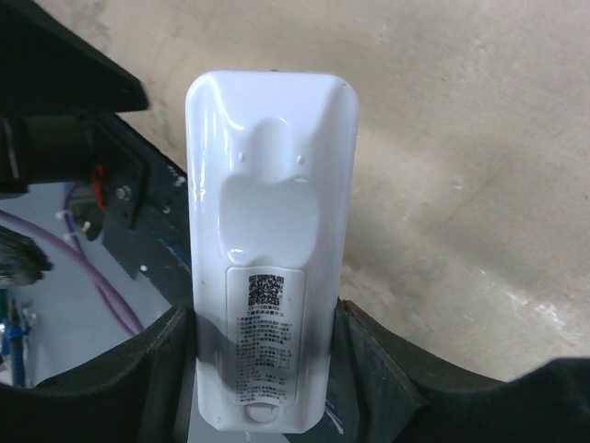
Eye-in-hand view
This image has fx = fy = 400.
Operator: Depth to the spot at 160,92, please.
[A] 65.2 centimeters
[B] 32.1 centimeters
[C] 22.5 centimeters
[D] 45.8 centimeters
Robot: [B] 32.1 centimeters
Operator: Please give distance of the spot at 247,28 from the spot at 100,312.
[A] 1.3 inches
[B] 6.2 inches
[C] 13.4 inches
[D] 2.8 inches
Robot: [C] 13.4 inches
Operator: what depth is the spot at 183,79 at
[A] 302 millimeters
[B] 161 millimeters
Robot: [A] 302 millimeters
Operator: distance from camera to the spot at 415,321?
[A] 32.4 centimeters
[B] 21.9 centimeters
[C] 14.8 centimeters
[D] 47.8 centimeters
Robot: [B] 21.9 centimeters
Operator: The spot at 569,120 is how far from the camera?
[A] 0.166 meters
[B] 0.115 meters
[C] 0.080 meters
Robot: [A] 0.166 meters
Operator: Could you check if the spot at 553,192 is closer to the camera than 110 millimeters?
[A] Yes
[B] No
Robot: [B] No
